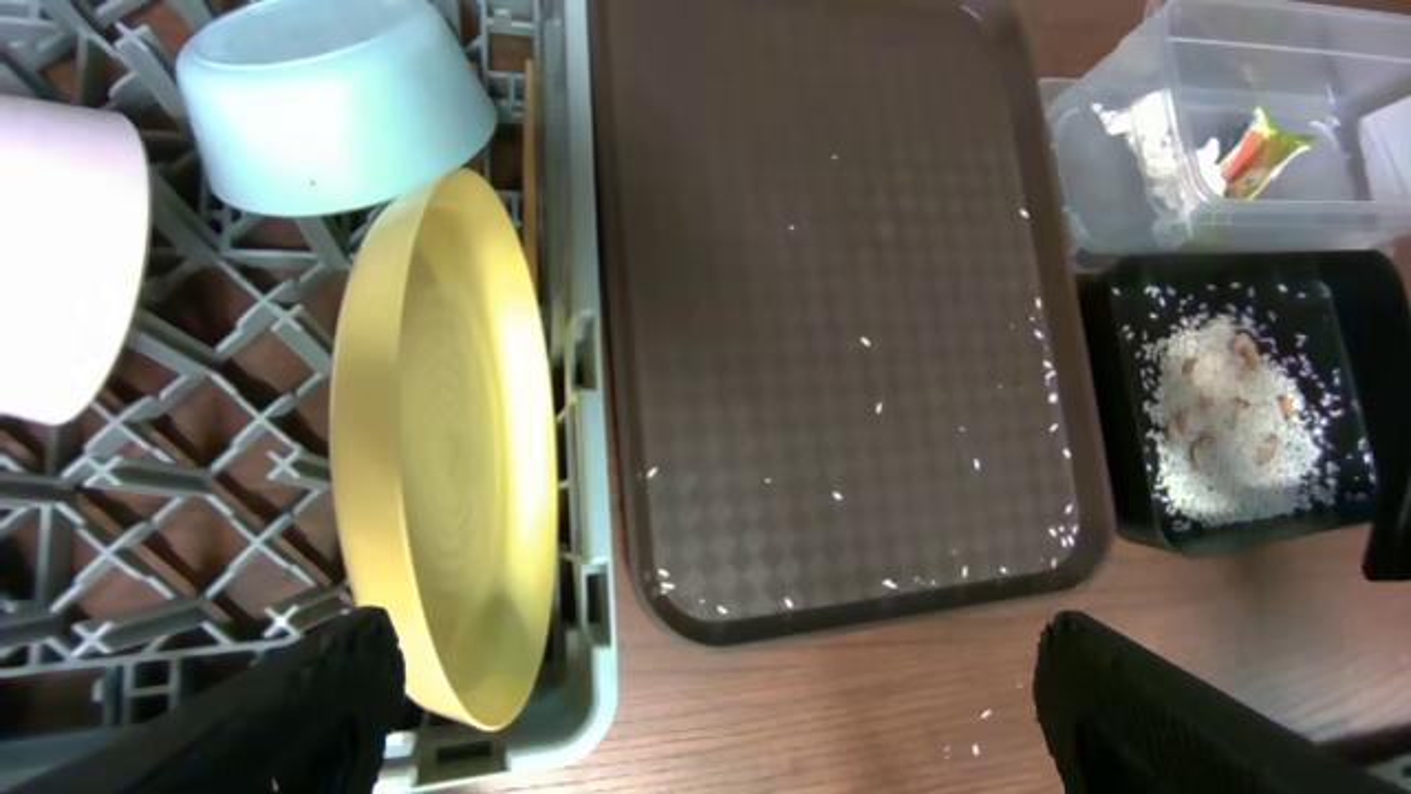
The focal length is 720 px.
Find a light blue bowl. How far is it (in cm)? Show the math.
Pixel: (329, 100)
Edges: (196, 143), (464, 54)
Span in pixels = sqrt((464 - 196)^2 + (143 - 54)^2) = 282 px
Actual span ≈ 10.4 cm
Distance = focal length * actual span / span in pixels = 720 * 10.4 / 282 = 26.6 cm
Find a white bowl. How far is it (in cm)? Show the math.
Pixel: (58, 243)
Edges: (74, 106), (74, 417)
Span in pixels = 417 - 106 = 311 px
Actual span ≈ 10.6 cm
Distance = focal length * actual span / span in pixels = 720 * 10.6 / 311 = 24.5 cm
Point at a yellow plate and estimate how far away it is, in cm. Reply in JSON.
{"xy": [455, 442], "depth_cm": 26.5}
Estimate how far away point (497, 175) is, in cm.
36.9
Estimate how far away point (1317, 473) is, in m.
0.505
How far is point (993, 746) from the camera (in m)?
0.404
